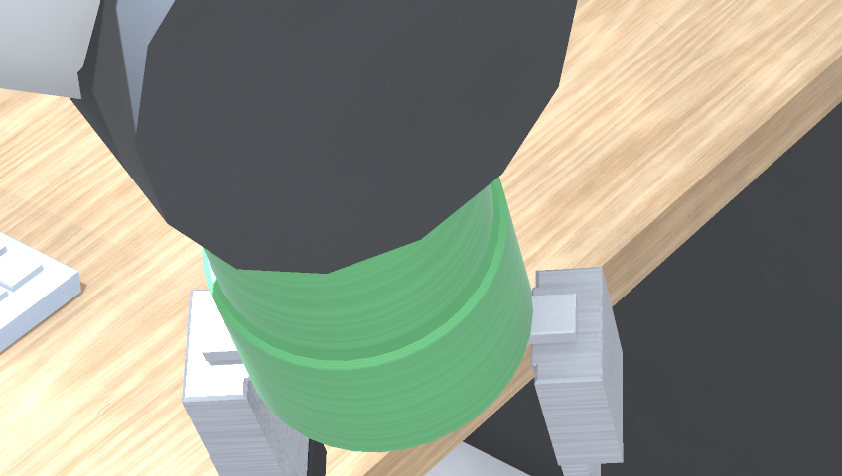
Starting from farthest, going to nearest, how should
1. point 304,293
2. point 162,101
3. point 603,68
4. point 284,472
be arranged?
point 603,68 → point 284,472 → point 304,293 → point 162,101

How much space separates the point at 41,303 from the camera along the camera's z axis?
114.4 cm

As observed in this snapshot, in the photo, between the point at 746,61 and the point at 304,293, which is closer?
the point at 304,293

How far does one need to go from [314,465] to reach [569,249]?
31.3 cm

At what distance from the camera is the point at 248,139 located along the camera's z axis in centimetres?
61.7

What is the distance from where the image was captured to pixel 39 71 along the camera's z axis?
62.1 centimetres

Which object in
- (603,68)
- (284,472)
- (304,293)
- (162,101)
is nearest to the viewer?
(162,101)

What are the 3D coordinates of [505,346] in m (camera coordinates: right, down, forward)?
(0.022, 0.028, 0.778)

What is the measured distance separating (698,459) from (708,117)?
2.424 feet

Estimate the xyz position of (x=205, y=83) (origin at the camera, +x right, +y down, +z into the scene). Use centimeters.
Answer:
(-4.3, -3.1, 60.3)

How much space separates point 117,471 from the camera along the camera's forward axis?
3.558ft

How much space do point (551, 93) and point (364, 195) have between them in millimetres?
46

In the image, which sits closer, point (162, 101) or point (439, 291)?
point (162, 101)

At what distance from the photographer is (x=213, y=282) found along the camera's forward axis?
0.764 m

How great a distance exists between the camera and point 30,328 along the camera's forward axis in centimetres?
114.4

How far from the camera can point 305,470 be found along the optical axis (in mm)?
877

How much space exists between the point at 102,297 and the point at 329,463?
13.1 cm

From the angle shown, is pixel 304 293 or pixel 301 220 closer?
pixel 301 220

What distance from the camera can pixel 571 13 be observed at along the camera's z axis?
25.22 inches

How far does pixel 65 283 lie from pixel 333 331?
43.0 centimetres

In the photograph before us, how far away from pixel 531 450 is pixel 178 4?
148.6cm

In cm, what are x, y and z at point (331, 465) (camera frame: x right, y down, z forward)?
(-3.2, 8.1, 108.4)

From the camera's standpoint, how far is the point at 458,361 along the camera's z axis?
29.94 inches
